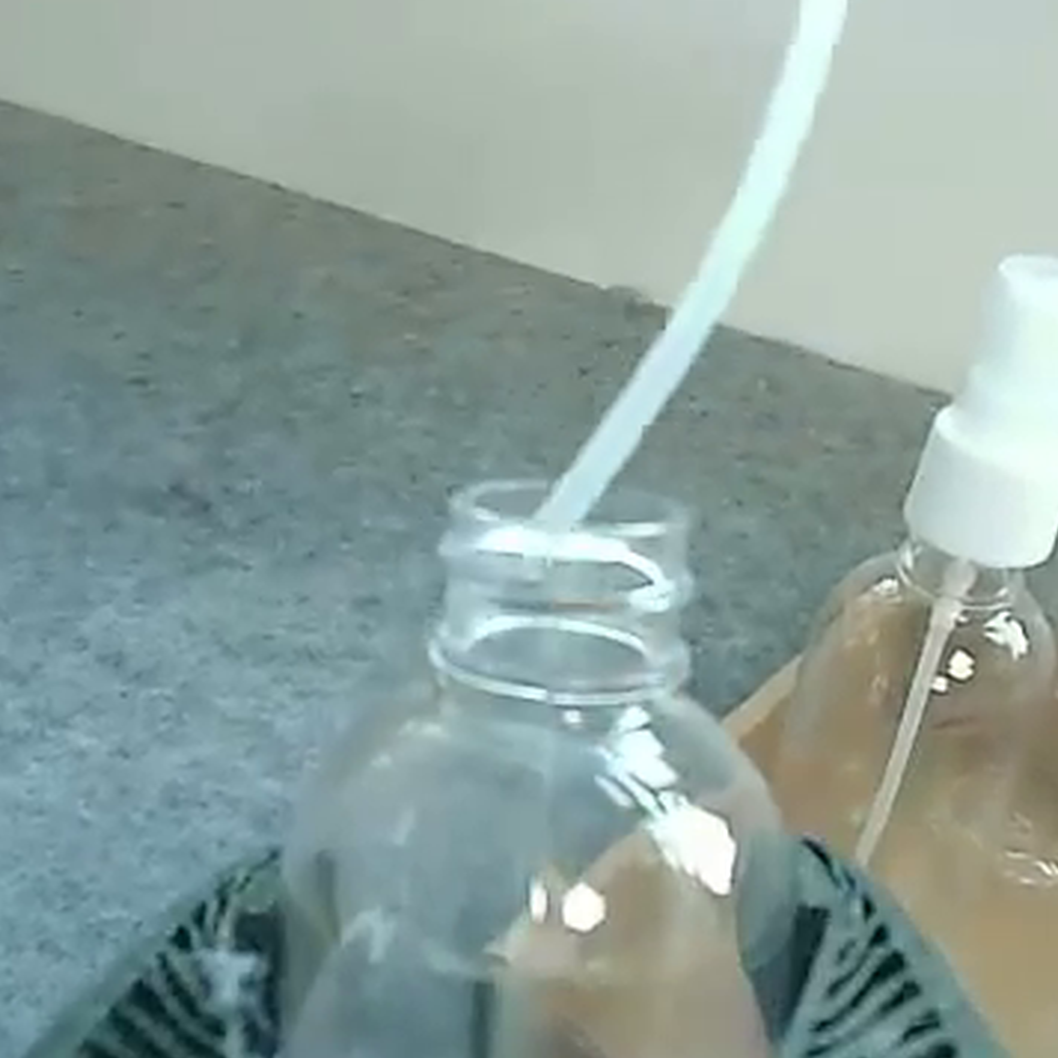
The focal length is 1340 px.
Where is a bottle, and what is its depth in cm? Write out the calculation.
Pixel: (542, 866)
Opposite edges: (288, 897), (792, 920)
Size in pixels = sqrt((792 - 288)**2 + (920 - 897)**2) = 505 px
Real size ~ 4.3 cm
Depth = focal length * real size / size in pixels = 1340 * 4.3 / 505 = 11.4 cm
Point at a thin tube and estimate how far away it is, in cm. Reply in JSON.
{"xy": [958, 572], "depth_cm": 20.5}
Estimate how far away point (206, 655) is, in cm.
33.2
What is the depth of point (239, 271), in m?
0.497
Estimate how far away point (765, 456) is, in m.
0.423
